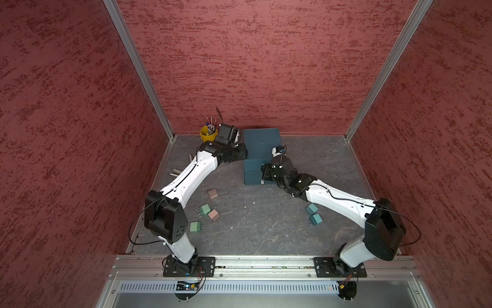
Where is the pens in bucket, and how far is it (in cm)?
(211, 127), 103.4 cm
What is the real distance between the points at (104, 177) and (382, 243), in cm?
91.4
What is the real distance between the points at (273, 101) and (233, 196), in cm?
57.0
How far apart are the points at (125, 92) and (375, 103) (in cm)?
125.5
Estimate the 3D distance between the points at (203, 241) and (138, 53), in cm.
91.0
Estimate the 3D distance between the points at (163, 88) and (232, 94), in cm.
36.8
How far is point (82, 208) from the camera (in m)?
0.615
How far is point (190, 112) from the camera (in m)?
1.130
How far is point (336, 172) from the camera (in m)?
1.060
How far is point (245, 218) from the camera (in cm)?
88.7
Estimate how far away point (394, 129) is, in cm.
88.0
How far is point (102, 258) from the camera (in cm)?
70.0
